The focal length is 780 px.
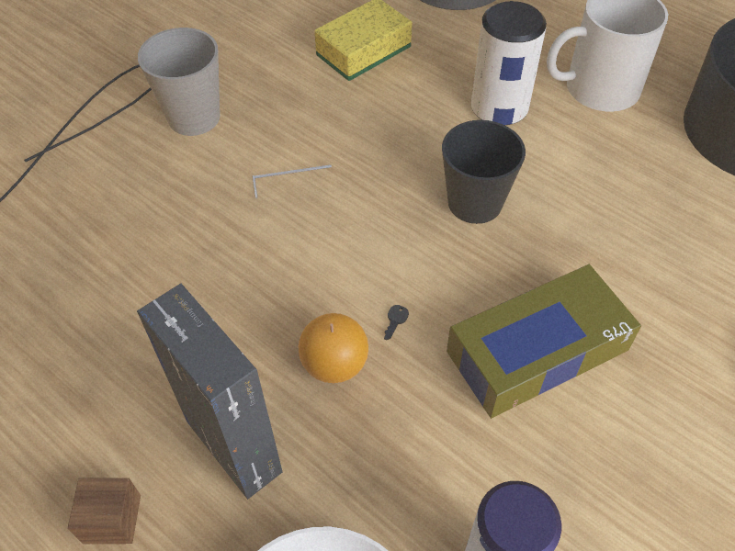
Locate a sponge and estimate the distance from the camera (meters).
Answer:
(363, 39), 0.920 meters

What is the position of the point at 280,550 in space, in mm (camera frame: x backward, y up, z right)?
(-585, -205, -65)

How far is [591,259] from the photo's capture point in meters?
0.778

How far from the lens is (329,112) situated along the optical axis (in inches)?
35.55

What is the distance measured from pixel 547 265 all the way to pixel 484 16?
10.48 inches

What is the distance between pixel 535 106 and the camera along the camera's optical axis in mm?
906

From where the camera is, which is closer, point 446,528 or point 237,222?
point 446,528

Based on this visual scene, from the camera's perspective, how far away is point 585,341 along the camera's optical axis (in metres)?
0.672

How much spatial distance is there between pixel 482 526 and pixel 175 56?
0.618m

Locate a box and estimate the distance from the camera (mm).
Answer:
[214, 387], 499 mm

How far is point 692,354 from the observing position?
2.342ft

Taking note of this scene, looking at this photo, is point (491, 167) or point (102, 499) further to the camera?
point (491, 167)

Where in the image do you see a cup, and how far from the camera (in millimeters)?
(186, 94), 822 millimeters

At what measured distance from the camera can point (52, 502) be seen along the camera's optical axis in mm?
638

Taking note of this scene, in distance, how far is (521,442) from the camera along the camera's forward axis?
0.666 metres

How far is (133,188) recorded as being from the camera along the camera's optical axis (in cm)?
83.7

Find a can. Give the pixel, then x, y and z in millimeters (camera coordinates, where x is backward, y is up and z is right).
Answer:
(507,61), at (-811, 221, 145)

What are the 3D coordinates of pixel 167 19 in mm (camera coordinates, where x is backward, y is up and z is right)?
(-1005, 328, -256)

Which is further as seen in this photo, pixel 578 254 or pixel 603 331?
pixel 578 254

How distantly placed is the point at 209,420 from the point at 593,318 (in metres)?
0.343

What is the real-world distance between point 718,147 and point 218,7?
632 millimetres
